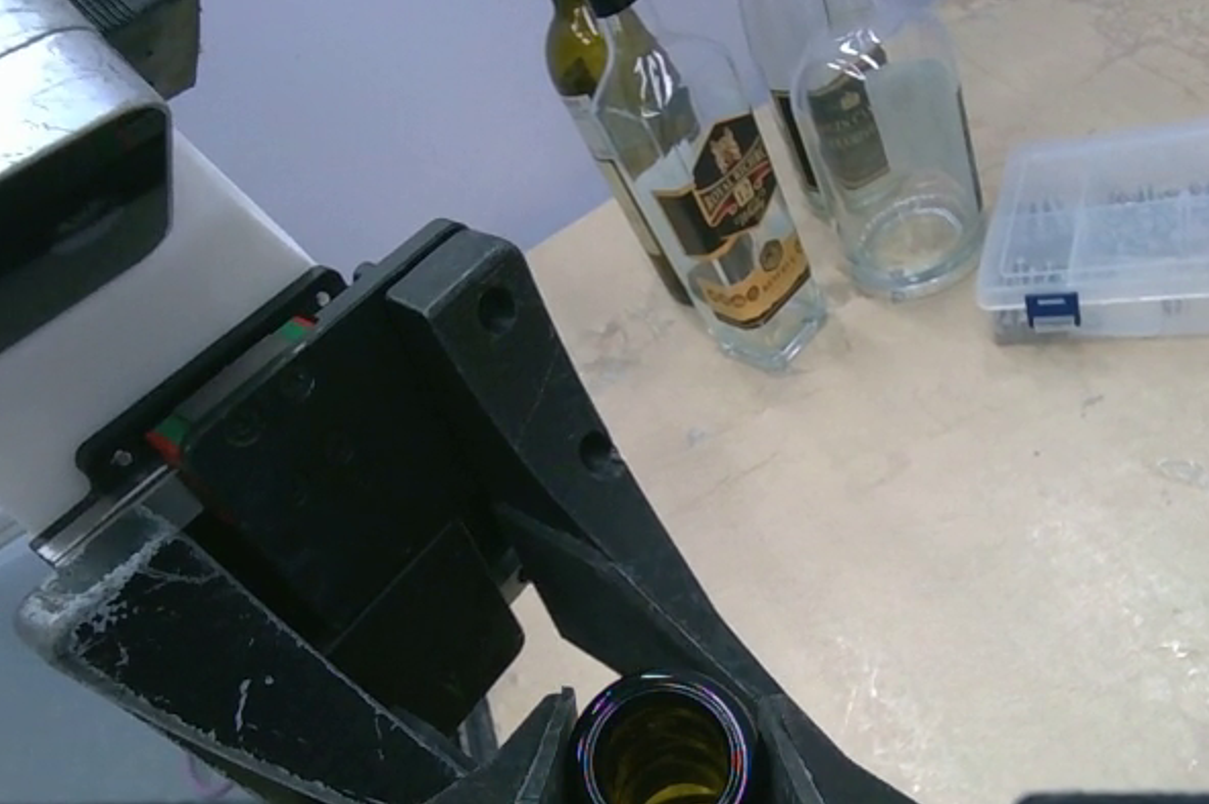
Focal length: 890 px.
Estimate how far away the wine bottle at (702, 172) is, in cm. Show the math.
Real size ≈ 7.6 cm
Endpoints: (638, 200), (764, 146)
Size in the image = √((764 − 638)² + (200 − 146)²) = 137 px
Distance from the camera = focal length × real size / size in the image = 890 × 7.6 / 137 = 49.4 cm
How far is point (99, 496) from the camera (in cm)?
13.0
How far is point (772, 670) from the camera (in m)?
0.448
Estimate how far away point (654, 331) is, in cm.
66.1
